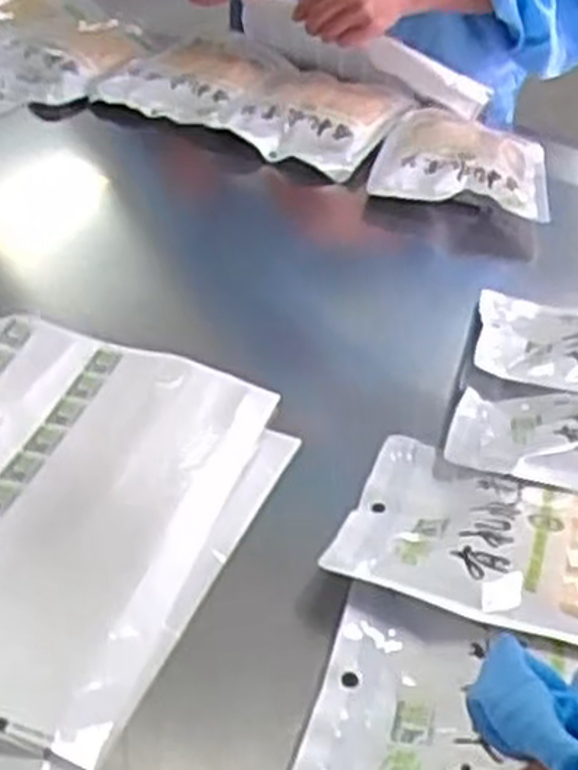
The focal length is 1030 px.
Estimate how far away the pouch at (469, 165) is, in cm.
100.0
